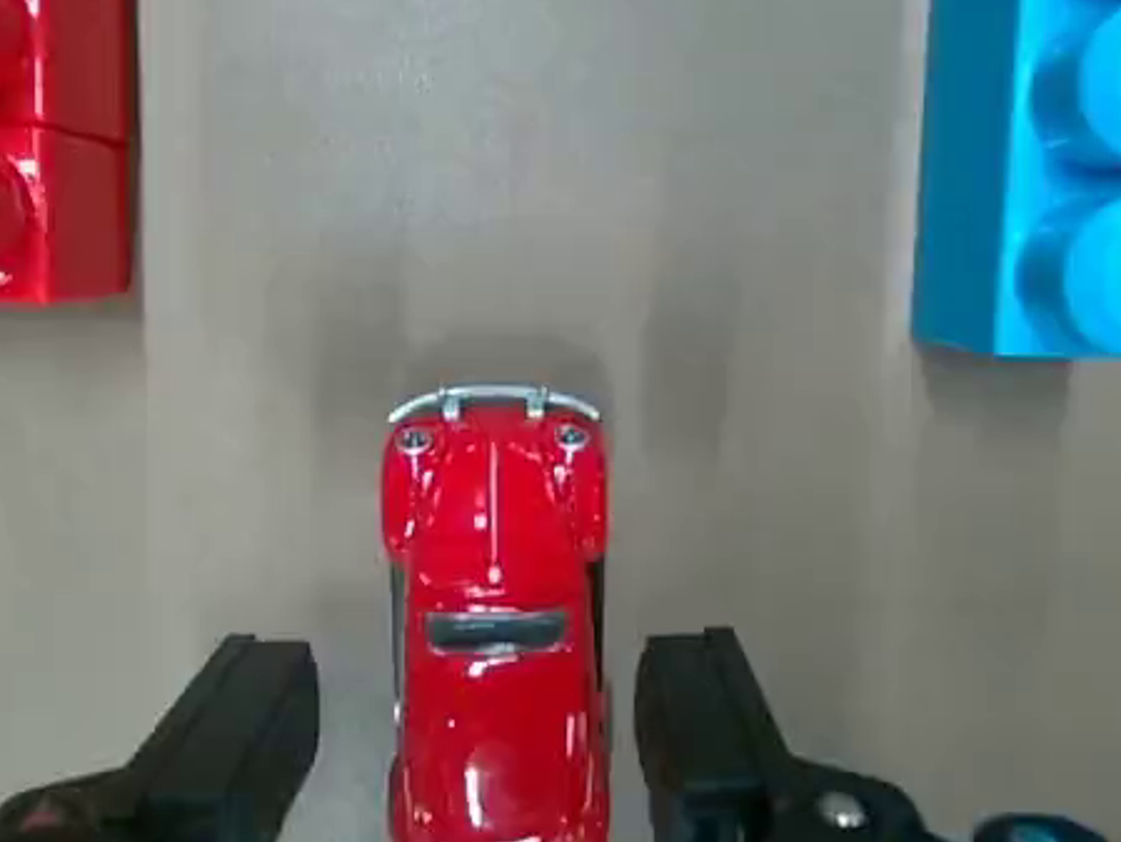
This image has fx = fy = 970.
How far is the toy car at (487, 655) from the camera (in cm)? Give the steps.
Real size ≈ 4.0 cm
Edges: (394, 656), (603, 654)
Apparent size = √((603 − 394)² + (656 − 654)²) = 209 px
Depth = focal length × real size ÷ apparent size = 970 × 4.0 ÷ 209 = 18.6 cm
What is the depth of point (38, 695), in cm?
21.1
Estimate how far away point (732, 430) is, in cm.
21.2
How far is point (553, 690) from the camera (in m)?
0.180
